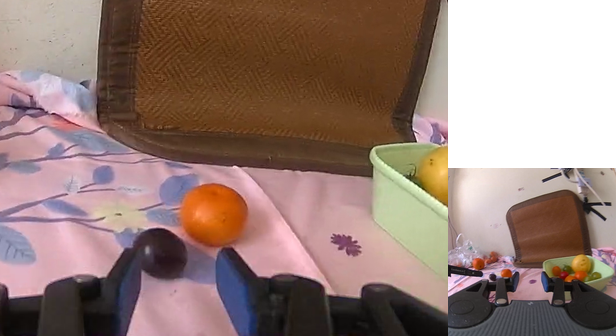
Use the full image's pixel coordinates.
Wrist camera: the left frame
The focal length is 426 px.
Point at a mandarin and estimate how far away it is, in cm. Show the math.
Pixel: (213, 214)
Edges: (181, 204), (246, 226)
Apparent span = √((246 - 181)² + (226 - 204)²) = 69 px
True span ≈ 4.2 cm
Distance from the camera = focal length × true span / apparent span = 426 × 4.2 / 69 = 25.9 cm
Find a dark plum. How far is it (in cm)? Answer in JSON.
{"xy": [160, 253], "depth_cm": 21.3}
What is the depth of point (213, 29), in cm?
40.0
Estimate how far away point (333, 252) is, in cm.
28.0
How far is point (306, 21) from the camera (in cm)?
40.9
